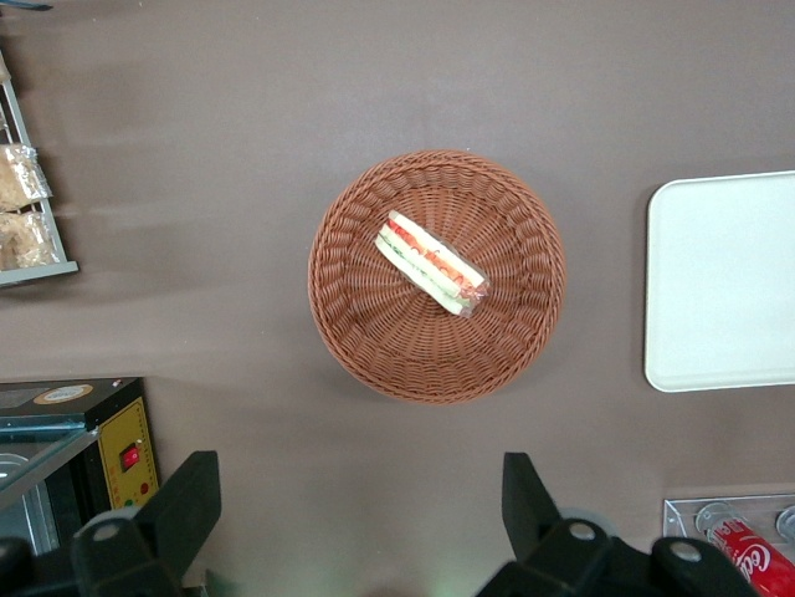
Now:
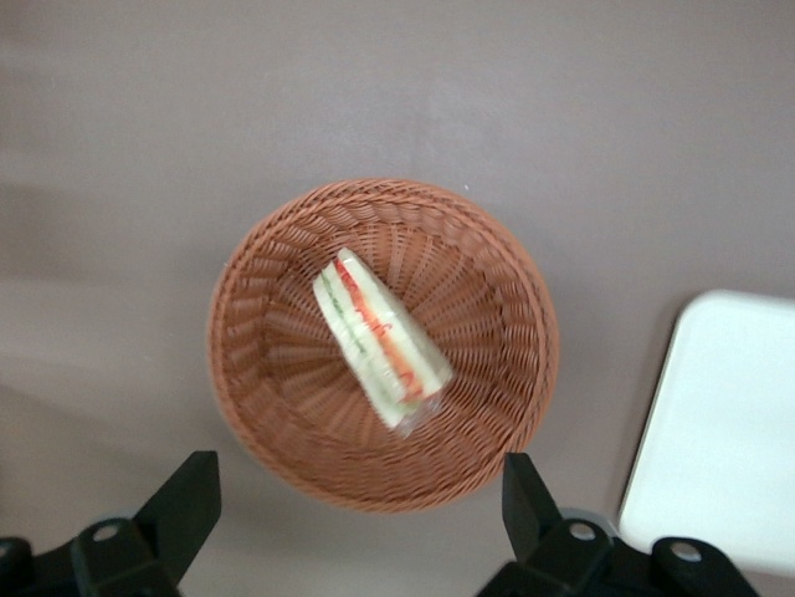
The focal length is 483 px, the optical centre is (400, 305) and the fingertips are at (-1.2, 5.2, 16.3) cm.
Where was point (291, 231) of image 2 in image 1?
[352, 207]
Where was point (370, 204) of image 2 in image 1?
[404, 174]
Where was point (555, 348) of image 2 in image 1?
[560, 246]
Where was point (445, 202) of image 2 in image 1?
[456, 158]
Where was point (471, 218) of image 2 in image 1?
[477, 165]
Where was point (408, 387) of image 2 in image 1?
[461, 285]
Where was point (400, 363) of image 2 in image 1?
[452, 272]
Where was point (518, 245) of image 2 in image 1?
[515, 177]
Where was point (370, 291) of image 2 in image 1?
[419, 233]
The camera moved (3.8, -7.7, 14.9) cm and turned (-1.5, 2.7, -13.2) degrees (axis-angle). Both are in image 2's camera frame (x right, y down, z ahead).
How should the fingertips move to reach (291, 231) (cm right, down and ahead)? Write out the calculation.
Match in image 1: (352, 207)
Lens distortion: small
With the camera's turn undone = (352, 207) rotated by (1.5, -2.7, 13.2) degrees = (354, 182)
Disparity in x = 354 − 291 = 63 px
Pixels from centre = 354 − 400 = -46 px
Depth = (focal length × move right − pixels from centre × move ahead) / disparity = (483 × 3.8 − (-46) × 14.9) / 63 = (1835.4 − (-685.4)) / 63 = 2520.8 / 63 = 40.0 cm
Right of the camera = (x − centre x) × depth / focal length = (291 − 400) × 40.0 / 483 = -9.0 cm
Down from the camera = (y − centre y) × depth / focal length = (231 − 305) × 40.0 / 483 = -6.1 cm
Offset = (right, down, depth) − fingertips = (-9.0, -6.1, 40.0) − (-1.2, 5.2, 16.3) = (-7.8, -11.3, 23.7) cm
If I closed now, would that point be between the fingertips? no
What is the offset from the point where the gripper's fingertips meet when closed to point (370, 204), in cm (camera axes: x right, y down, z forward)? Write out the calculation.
Match in image 1: (404, 174)
Lens distortion: small
With the camera's turn undone = (404, 174) rotated by (1.5, -2.7, 13.2) degrees = (413, 162)
Disparity in x = 413 − 370 = 43 px
Pixels from centre = 413 − 400 = 13 px
Depth = (focal length × move right − pixels from centre × move ahead) / disparity = (483 × 3.8 − 13 × 14.9) / 43 = (1835.4 − 193.7) / 43 = 1641.7 / 43 = 38.2 cm
Right of the camera = (x − centre x) × depth / focal length = (370 − 400) × 38.2 / 483 = -2.4 cm
Down from the camera = (y − centre y) × depth / focal length = (204 − 305) × 38.2 / 483 = -8.0 cm
Offset = (right, down, depth) − fingertips = (-2.4, -8.0, 38.2) − (-1.2, 5.2, 16.3) = (-1.2, -13.2, 21.9) cm
If I closed now, would that point be between the fingertips? no
